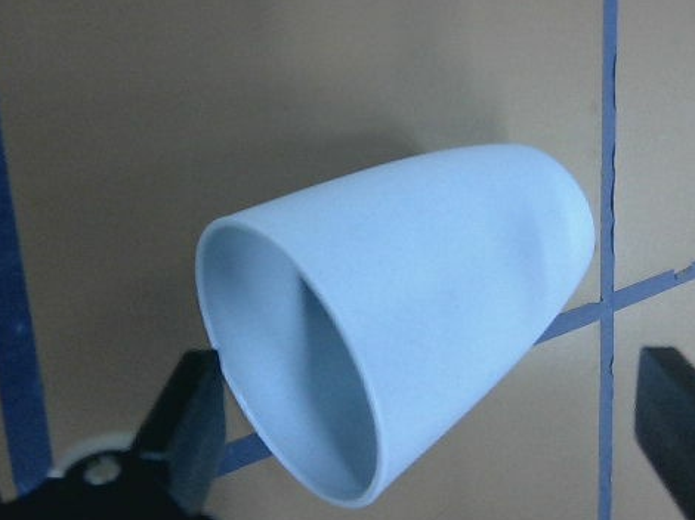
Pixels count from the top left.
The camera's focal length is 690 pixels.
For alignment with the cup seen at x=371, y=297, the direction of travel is left.
